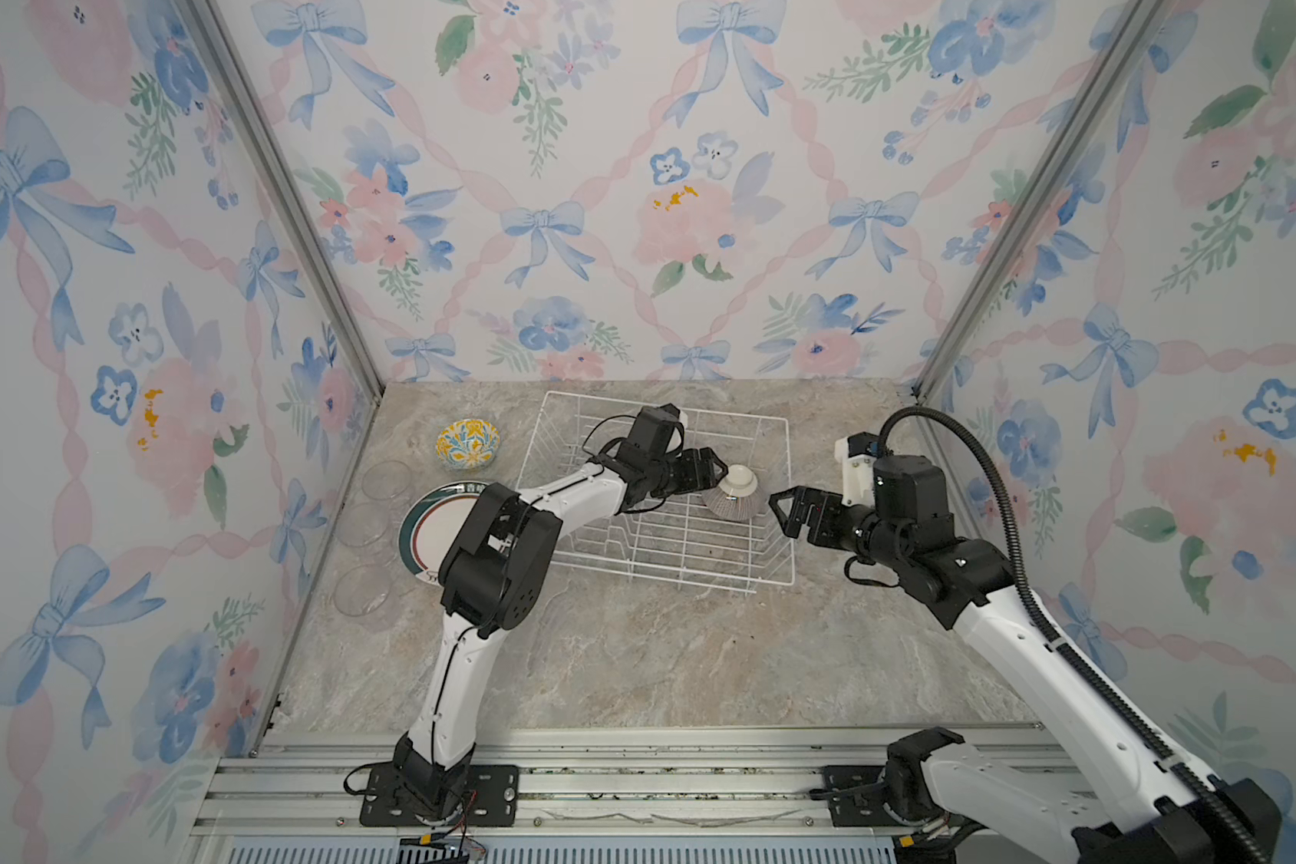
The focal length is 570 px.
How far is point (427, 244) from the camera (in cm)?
100.2
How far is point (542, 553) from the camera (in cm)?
57.1
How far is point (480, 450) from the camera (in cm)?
110.6
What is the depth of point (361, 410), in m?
1.225
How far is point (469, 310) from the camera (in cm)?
111.5
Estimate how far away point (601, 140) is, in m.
0.882
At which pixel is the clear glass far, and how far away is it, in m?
(385, 481), 1.063 m
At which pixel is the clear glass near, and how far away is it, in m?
(656, 570), 0.872 m
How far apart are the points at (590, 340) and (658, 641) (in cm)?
60.3
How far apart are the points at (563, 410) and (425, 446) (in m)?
0.283
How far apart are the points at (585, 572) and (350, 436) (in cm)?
58.7
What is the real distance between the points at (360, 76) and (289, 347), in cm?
42.8
